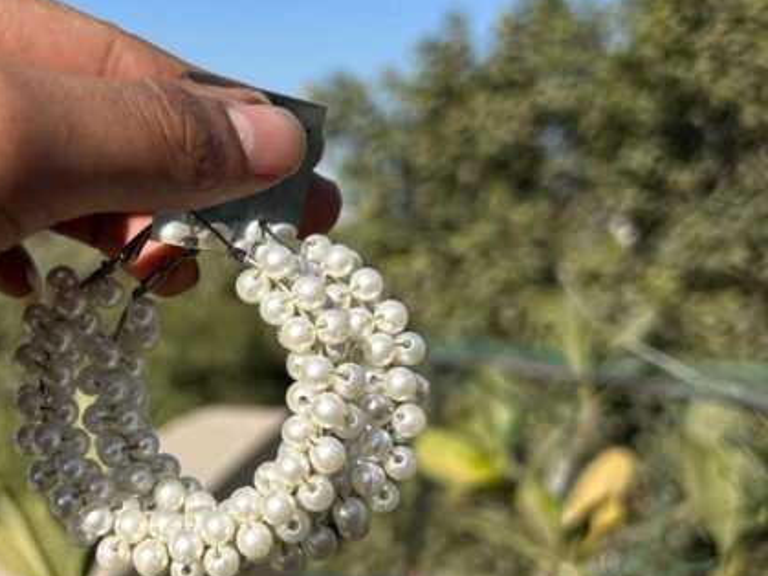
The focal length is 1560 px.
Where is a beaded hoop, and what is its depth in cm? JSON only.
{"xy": [316, 433], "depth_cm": 26.6}
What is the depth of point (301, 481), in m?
0.264
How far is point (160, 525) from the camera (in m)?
0.274
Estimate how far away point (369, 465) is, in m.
0.270
